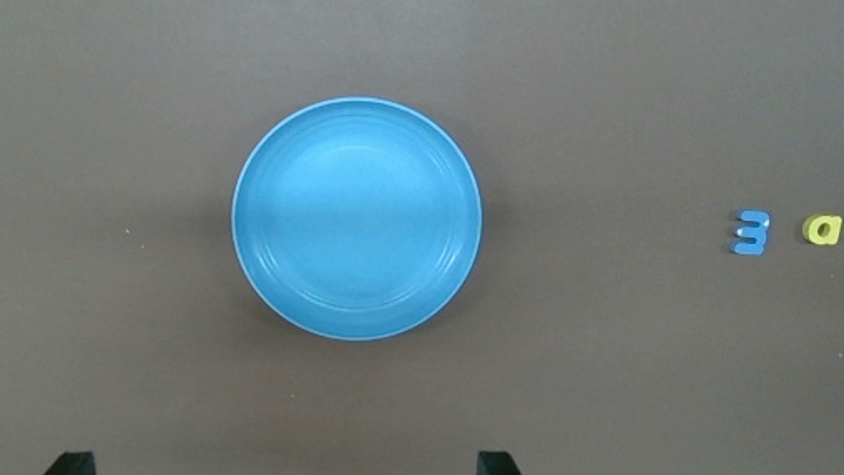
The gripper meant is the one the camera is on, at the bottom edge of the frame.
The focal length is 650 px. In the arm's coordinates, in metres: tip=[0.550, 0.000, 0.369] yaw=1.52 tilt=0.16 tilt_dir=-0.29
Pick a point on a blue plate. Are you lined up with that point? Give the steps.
Blue plate: pixel (354, 203)
Where the gripper would land: (334, 188)
Gap right in the picture ≈ 0.016 m
Gap up in the picture ≈ -0.012 m
Picture right, in the arm's axes = (cos(yaw), sin(yaw)) = (cos(1.52), sin(1.52)) = (0.051, 0.999)
Picture up, in the arm's axes = (-sin(yaw), cos(yaw)) = (-0.999, 0.051)
Move = gap right · picture right + gap up · picture up = 0.016 · (0.051, 0.999) + (-0.012) · (-0.999, 0.051) = (0.013, 0.015) m
Goal = tip + move = (0.550, 0.000) + (0.013, 0.015) = (0.563, 0.015) m
Distance to move = √(0.013² + 0.015²) = 0.01985 m
Lined up (within 0.02 m)? 0.01985 < 0.02, so yes
